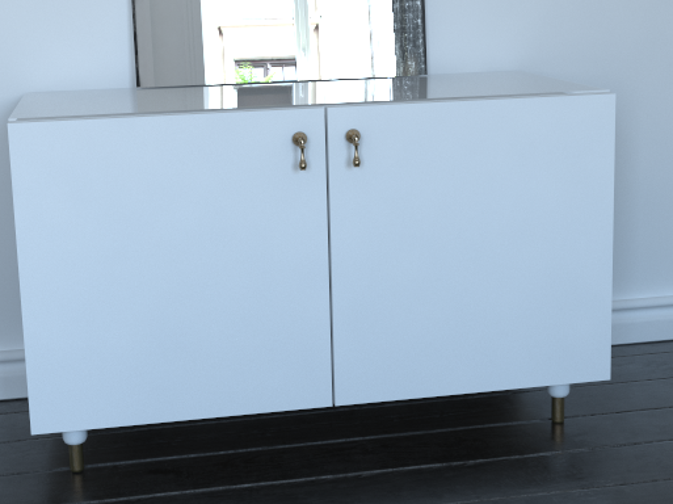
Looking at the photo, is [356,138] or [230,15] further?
[230,15]

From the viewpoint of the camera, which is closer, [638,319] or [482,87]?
[638,319]

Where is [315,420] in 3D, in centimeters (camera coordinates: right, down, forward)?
(-5, 38, 262)

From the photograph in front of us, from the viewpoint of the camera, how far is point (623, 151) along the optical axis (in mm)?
2978

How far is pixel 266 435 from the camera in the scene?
2547mm

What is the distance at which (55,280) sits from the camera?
220 centimetres

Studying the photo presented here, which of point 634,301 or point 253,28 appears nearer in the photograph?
point 253,28

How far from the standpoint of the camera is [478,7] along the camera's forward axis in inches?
111

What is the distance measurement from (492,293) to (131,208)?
2.48 ft

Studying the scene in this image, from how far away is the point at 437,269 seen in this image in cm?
235

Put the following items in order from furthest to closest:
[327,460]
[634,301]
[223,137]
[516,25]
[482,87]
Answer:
[482,87] > [634,301] > [516,25] > [327,460] > [223,137]

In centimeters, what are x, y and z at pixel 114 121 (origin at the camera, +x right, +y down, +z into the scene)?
(-42, -25, 216)

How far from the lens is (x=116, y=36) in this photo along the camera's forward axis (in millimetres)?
2661

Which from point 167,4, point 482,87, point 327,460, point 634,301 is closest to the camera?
point 327,460

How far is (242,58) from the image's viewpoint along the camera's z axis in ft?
8.80

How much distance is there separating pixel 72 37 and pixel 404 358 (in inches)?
42.1

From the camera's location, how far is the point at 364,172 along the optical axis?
227cm

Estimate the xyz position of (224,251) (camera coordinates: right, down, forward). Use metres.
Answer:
(-0.22, 0.00, 2.26)

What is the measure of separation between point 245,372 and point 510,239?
0.60m

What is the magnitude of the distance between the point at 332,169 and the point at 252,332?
36 cm

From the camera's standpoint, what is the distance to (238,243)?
2.26m

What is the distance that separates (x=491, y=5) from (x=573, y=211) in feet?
2.27

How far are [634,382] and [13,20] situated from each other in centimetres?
169
